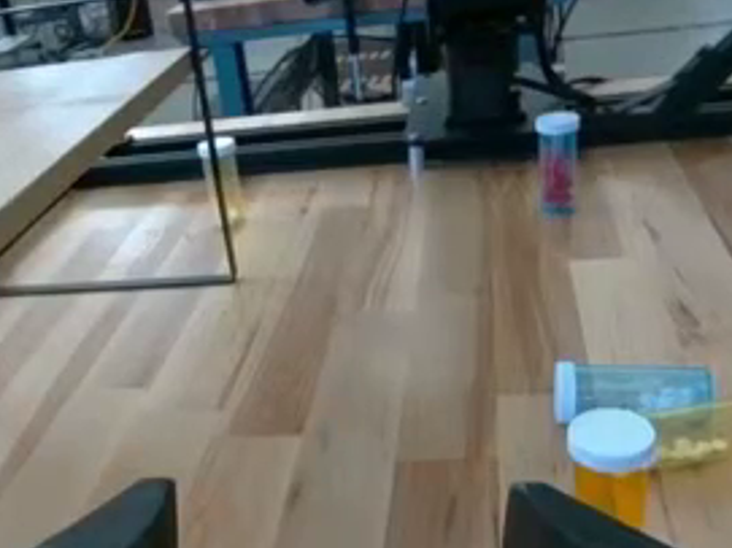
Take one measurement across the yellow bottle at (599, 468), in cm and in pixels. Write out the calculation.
Real span ≈ 2.2 cm
Edges: (573, 468), (649, 468)
Apparent span = 649 - 573 = 76 px
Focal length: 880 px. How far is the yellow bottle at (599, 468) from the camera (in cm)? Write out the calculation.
Distance = focal length * real span / apparent span = 880 * 2.2 / 76 = 25.5 cm
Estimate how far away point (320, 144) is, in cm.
72.2
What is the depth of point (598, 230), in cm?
54.1
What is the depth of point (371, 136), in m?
0.716
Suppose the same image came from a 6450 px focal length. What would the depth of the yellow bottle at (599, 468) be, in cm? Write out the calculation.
Distance = focal length * real span / apparent span = 6450 * 2.2 / 76 = 186.7 cm
